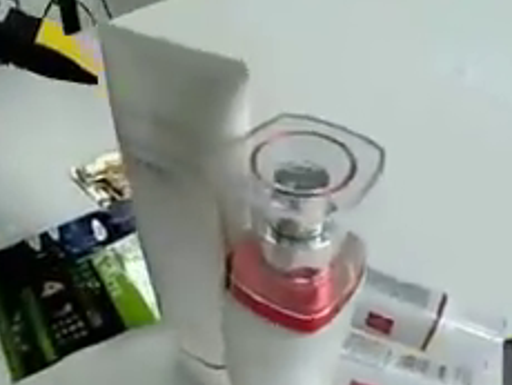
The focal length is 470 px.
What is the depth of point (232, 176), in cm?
13.6
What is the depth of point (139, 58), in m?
0.138
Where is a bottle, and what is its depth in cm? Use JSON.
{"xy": [308, 170], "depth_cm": 12.0}
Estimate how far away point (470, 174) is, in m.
0.358
